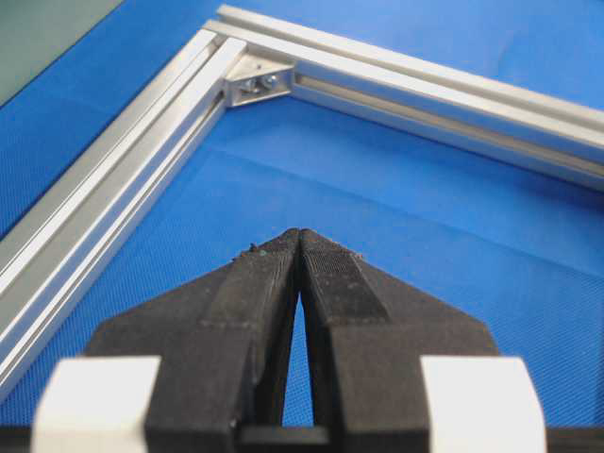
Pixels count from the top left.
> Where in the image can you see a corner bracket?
260,84
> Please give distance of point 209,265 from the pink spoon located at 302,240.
Pink spoon not visible.
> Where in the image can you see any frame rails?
114,160
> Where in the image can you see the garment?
Garment not found.
